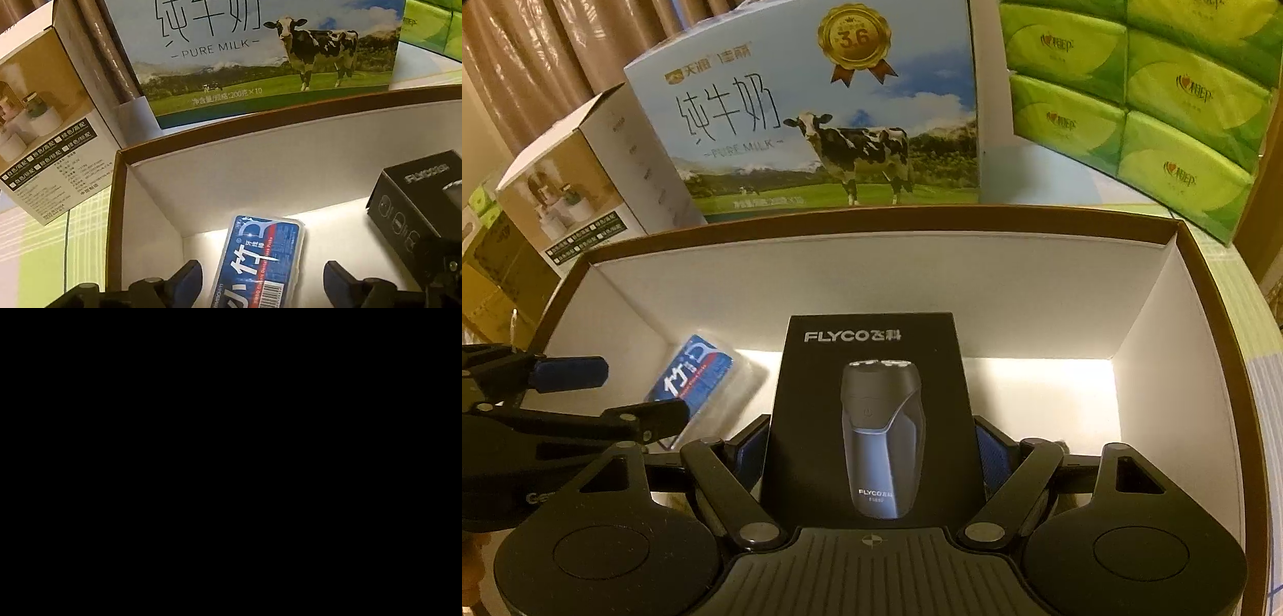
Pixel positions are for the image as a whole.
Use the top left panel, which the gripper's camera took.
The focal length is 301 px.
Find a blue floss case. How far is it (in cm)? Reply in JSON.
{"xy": [259, 270], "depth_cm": 18.6}
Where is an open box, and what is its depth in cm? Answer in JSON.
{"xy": [352, 100], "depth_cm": 14.9}
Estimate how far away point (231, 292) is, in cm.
18.0
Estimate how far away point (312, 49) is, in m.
0.24
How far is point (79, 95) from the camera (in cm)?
18.7
